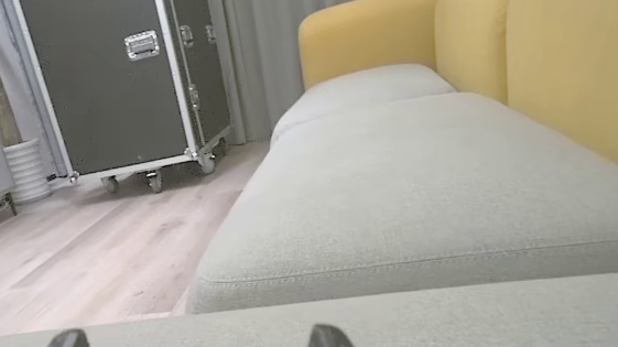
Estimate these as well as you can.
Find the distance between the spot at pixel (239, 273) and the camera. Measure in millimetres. 648
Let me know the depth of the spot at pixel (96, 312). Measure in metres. 1.412
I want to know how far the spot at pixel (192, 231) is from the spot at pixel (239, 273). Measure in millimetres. 1399
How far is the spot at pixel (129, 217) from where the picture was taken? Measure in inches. 93.1
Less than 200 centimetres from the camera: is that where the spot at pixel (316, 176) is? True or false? true
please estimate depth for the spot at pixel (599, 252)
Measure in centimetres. 59.9
